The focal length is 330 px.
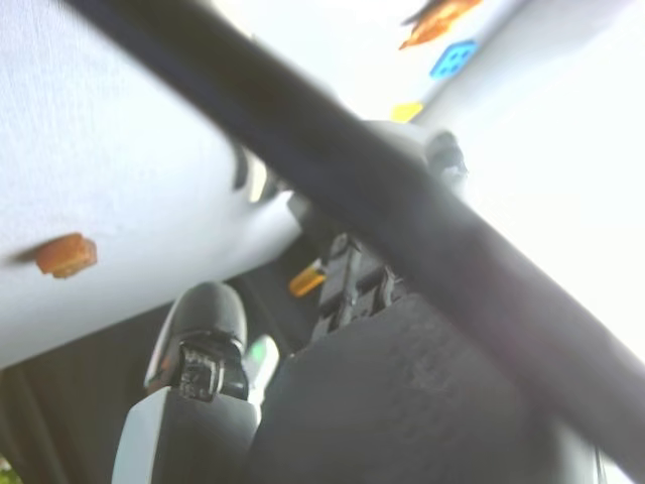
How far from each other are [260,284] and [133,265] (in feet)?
1.543

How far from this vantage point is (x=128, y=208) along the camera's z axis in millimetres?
313

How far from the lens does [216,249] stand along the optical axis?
1.881ft

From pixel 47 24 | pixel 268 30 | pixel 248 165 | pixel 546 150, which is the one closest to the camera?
pixel 47 24

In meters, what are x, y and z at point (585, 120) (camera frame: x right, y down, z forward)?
(0.277, -0.149, 0.368)

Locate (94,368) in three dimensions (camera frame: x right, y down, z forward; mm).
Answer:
(-497, 236, 649)

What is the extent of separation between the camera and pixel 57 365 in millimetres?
622

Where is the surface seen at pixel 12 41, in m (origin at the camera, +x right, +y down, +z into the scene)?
(-0.149, -0.095, 0.141)

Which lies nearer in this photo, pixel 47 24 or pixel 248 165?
pixel 47 24

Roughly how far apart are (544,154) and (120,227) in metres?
0.501

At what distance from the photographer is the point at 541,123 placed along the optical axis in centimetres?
39.4

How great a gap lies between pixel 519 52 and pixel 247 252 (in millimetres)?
571

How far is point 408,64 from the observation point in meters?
0.338

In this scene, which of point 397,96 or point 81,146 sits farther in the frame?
point 397,96

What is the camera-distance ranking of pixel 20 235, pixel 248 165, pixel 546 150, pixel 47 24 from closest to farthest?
pixel 47 24, pixel 20 235, pixel 248 165, pixel 546 150

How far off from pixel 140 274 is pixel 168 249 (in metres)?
0.077

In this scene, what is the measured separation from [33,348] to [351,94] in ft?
2.126

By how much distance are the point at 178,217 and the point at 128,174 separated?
0.394 feet

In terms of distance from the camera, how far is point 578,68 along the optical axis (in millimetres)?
346

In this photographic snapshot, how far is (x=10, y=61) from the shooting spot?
5.83 inches

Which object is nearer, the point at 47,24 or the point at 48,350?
the point at 47,24

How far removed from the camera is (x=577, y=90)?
14.03 inches

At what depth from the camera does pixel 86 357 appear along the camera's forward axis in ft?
2.117
